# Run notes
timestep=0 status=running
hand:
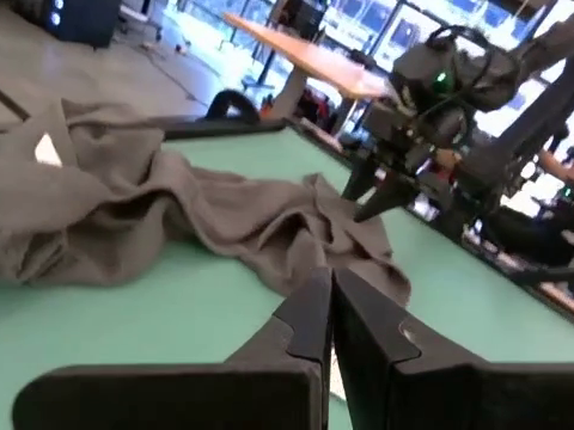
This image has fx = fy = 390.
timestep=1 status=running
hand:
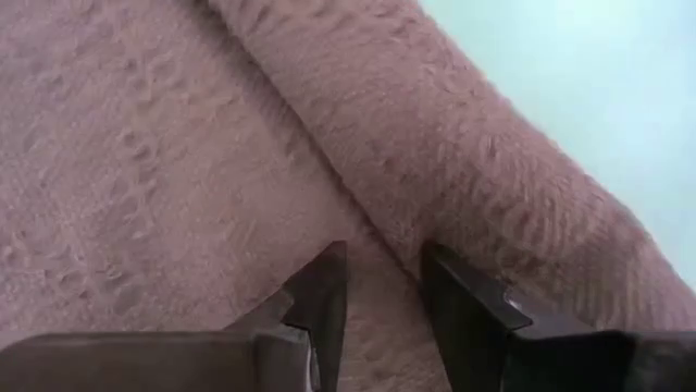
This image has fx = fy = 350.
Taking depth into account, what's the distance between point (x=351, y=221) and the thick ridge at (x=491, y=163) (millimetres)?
45 mm
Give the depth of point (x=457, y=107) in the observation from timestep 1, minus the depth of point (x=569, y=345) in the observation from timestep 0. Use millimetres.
-445 mm
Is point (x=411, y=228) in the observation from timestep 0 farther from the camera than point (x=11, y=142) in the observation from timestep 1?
yes
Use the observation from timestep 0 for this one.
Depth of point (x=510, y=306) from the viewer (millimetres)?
562 mm
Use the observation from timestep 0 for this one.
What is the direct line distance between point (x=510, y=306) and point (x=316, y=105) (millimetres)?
1720 mm
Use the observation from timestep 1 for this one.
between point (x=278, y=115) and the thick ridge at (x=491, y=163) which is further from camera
point (x=278, y=115)
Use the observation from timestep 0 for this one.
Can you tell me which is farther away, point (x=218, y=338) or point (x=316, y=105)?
point (x=316, y=105)
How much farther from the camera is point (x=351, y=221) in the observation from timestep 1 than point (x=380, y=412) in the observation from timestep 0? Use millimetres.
49 mm
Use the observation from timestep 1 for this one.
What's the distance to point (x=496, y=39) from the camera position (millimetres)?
146 mm
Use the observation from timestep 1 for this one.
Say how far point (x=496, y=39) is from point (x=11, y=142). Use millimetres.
175 mm
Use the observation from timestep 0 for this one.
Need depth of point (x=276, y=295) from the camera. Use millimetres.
339 mm
